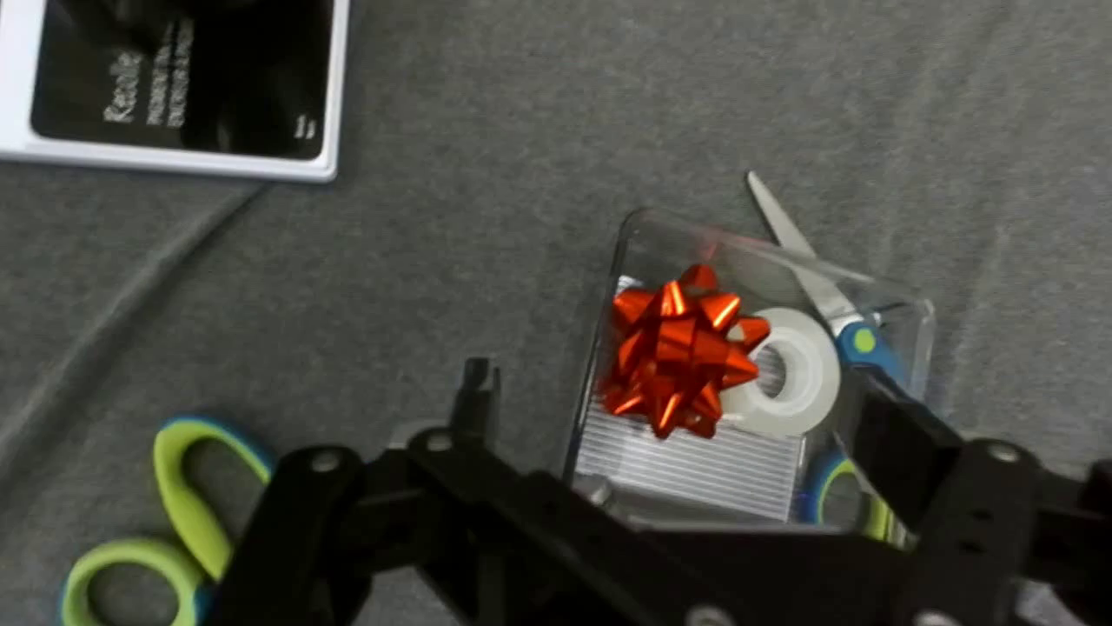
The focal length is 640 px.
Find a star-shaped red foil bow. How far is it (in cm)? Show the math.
Pixel: (683, 353)
Opposite edges: (675, 429), (699, 264)
Span in the image = √((699 - 675)² + (429 - 264)²) = 167 px
Physical span ≈ 6.8 cm
Depth = focal length · physical span / span in the image = 640 · 6.8 / 167 = 26.1 cm
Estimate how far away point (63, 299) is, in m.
0.233
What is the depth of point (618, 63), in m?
0.292
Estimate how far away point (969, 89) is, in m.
0.331
